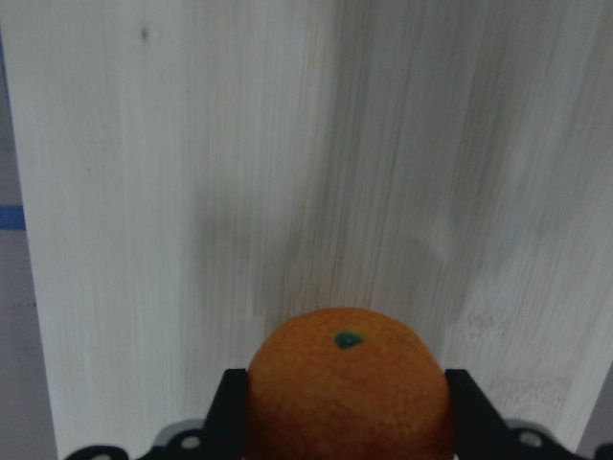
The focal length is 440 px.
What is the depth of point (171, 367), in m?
0.179
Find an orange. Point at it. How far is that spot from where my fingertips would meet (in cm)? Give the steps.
Where the fingertips would meet: pixel (343, 391), depth ≈ 16.0 cm
Orange: pixel (346, 383), depth ≈ 12.6 cm
Forward = object depth - fingertip depth = 12.6 - 16.0 = -3.4 cm
Right of the fingertips ≈ -0.2 cm
Down from the fingertips ≈ -1.4 cm
Total distance = √(forward² + right² + down²) = √((-3.4)² + (-0.2)² + (-1.4)²) = 3.7 cm
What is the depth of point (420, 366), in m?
0.136
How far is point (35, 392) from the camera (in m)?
0.197
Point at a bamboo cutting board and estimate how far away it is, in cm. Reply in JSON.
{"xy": [239, 167], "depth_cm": 15.2}
